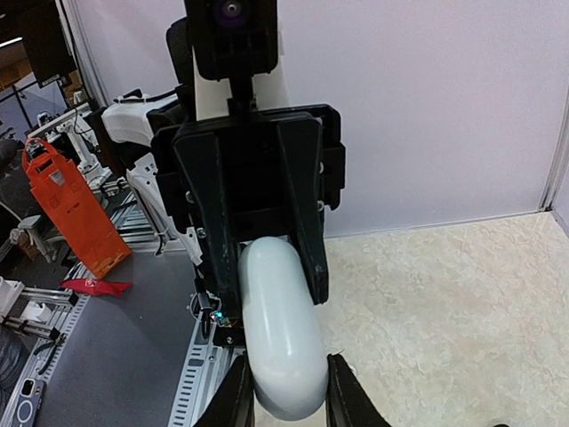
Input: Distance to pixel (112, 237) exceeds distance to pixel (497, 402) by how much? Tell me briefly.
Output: Pixel (112, 237) sits deeper in the scene than pixel (497, 402), by 0.372 meters.
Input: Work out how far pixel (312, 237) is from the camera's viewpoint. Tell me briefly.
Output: Pixel (312, 237) sits 0.102 meters from the camera.
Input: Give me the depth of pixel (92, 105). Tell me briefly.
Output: From the lens, pixel (92, 105) is about 0.519 meters away.
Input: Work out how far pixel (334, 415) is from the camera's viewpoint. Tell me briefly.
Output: Along the camera's viewing axis, pixel (334, 415) is 0.074 meters out.
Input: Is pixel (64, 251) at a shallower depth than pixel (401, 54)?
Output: No
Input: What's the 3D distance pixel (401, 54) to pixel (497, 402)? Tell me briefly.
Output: The 3D distance between pixel (401, 54) and pixel (497, 402) comes to 0.582 meters.
